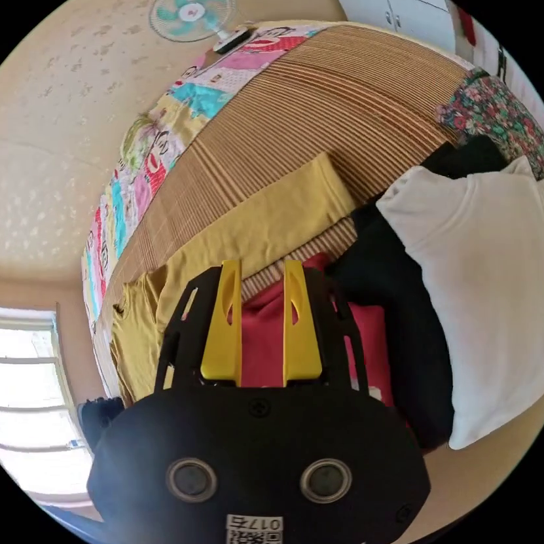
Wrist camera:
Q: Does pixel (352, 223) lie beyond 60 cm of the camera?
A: no
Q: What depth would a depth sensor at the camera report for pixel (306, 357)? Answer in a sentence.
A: From where the picture was taken, pixel (306, 357) is about 6.7 cm away.
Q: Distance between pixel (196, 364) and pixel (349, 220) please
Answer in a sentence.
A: Going straight from pixel (196, 364) to pixel (349, 220) covers 27.2 cm.
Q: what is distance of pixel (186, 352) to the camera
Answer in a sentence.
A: Pixel (186, 352) lies at roughly 6.3 cm from the camera.
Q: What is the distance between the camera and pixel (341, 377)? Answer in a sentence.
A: Pixel (341, 377) appears at a camera distance of 6.0 cm.
